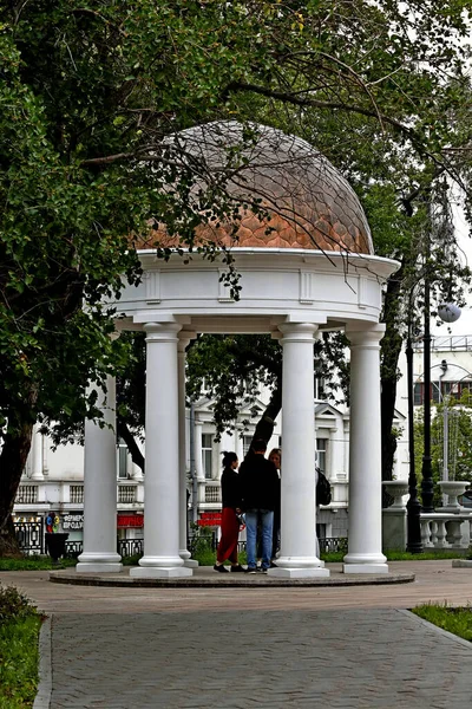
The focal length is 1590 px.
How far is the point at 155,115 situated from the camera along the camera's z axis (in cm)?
1557

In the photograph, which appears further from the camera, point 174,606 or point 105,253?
point 174,606

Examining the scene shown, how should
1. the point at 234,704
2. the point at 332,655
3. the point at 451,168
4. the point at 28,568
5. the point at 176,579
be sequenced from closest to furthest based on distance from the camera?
the point at 234,704 → the point at 332,655 → the point at 451,168 → the point at 176,579 → the point at 28,568

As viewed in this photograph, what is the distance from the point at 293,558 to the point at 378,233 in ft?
36.2

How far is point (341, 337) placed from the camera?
35031 millimetres

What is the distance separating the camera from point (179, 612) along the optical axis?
1661cm

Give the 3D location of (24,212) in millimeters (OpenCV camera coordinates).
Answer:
(-1642, -1102, 12312)

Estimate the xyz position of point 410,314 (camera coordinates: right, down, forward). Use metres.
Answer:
(3.70, -0.84, 33.81)

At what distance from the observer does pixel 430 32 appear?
16703mm

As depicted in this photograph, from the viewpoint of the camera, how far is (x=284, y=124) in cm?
2466

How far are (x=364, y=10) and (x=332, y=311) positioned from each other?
657cm

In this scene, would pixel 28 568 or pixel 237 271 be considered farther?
pixel 28 568

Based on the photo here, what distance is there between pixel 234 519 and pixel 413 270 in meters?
11.1

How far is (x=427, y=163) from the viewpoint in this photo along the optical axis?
795 inches

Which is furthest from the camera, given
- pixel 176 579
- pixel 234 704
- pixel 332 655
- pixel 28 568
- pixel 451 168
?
pixel 28 568

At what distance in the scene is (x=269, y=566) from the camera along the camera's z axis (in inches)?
906

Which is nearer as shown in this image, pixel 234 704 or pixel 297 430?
pixel 234 704

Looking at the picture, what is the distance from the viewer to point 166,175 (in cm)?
1597

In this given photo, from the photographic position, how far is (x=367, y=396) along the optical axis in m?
23.8

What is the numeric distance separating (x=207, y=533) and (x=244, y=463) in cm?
1799

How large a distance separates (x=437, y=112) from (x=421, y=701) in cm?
752

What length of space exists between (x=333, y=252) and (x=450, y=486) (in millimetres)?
17180

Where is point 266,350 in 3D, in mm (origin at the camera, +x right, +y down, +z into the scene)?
(638, -88, 33688)
